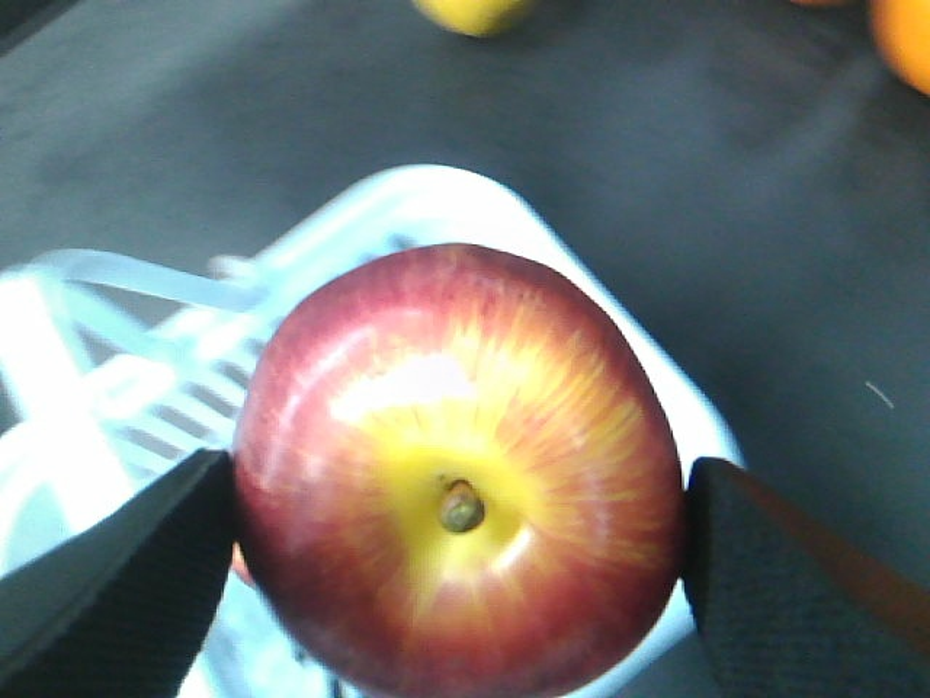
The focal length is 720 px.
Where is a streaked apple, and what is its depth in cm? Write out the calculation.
Location: (459, 473)
Endpoints: (236, 471), (680, 471)
Size in the image = 680 - 236 = 444 px
Actual size: about 6.9 cm
Distance = focal length * actual size / size in the image = 720 * 6.9 / 444 = 11.2 cm
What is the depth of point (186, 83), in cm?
57.4
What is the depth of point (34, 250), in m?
0.53
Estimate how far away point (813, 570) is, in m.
0.08
